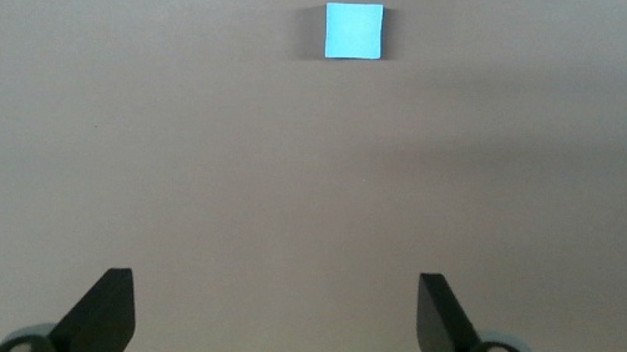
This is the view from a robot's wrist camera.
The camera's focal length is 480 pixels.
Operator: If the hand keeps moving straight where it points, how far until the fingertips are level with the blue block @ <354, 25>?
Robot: 0.38 m
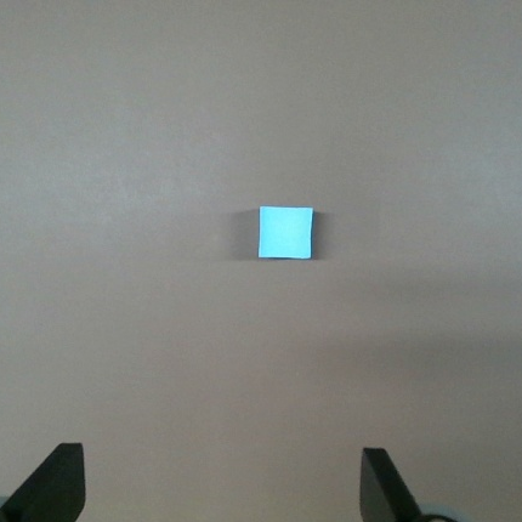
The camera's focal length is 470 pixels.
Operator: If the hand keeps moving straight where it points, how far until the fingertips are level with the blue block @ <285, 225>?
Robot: 0.40 m
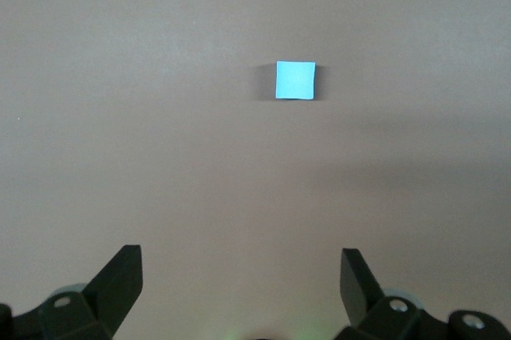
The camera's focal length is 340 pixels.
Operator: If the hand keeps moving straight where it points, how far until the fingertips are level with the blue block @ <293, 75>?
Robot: 0.39 m
